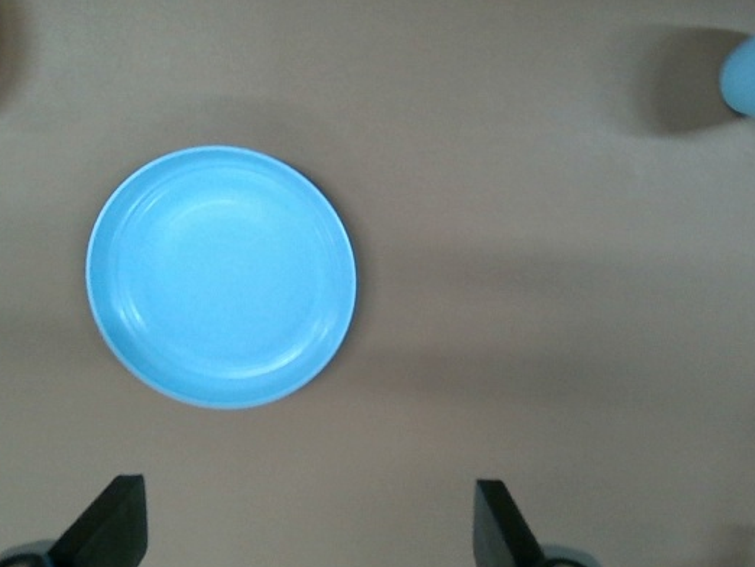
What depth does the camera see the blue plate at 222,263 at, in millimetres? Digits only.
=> 427
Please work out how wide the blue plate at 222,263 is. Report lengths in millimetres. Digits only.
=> 198
